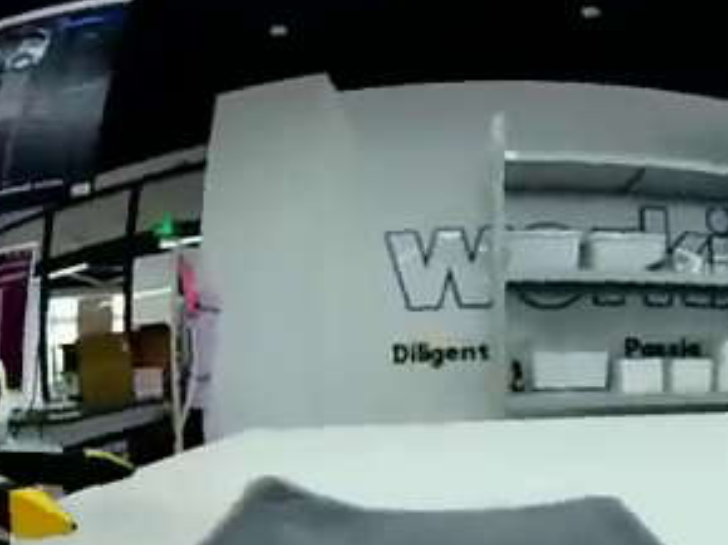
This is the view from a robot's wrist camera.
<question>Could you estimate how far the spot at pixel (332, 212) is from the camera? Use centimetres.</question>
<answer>300.3</answer>
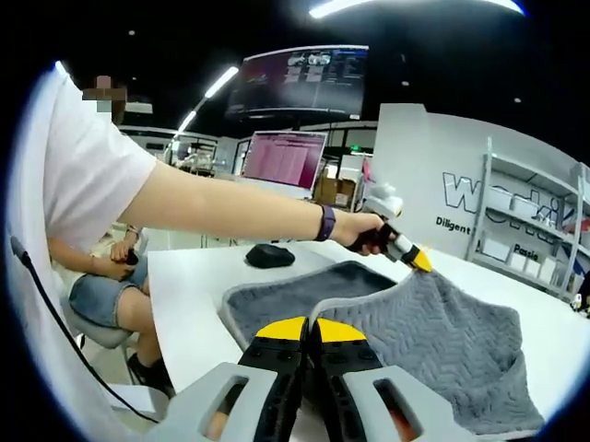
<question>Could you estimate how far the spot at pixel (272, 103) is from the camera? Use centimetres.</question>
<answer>62.2</answer>
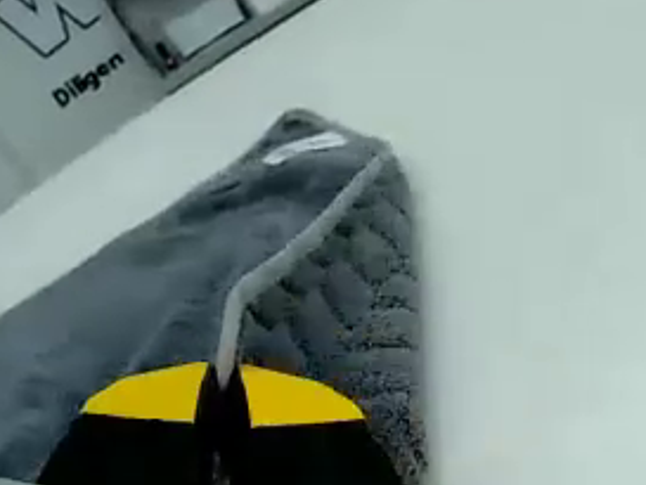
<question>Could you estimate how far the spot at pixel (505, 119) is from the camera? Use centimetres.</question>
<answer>23.9</answer>
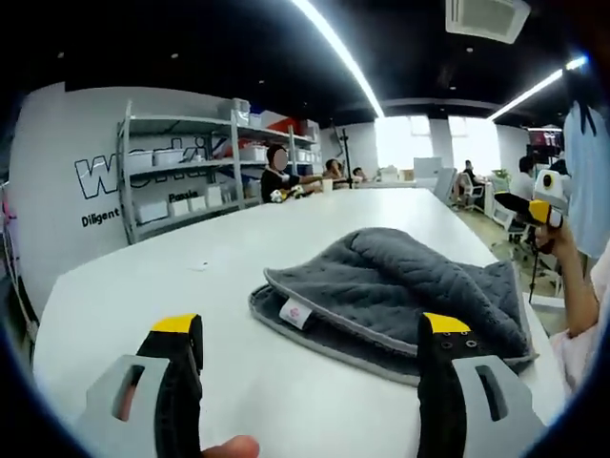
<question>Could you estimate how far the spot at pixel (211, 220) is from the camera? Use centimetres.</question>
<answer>99.8</answer>
